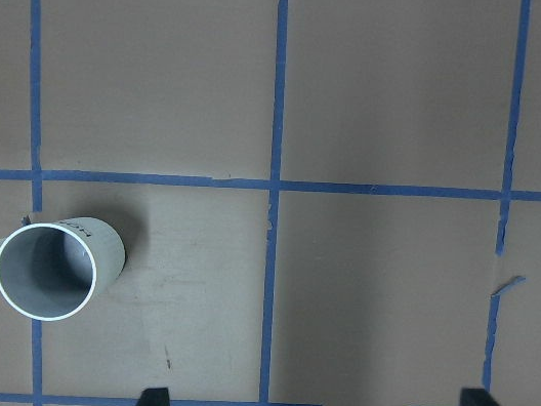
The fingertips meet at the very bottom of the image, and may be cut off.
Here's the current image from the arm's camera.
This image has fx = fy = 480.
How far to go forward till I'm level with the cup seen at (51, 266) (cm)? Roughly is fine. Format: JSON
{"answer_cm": 32}
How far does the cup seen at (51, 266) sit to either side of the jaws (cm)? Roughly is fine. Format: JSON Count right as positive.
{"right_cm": -24}
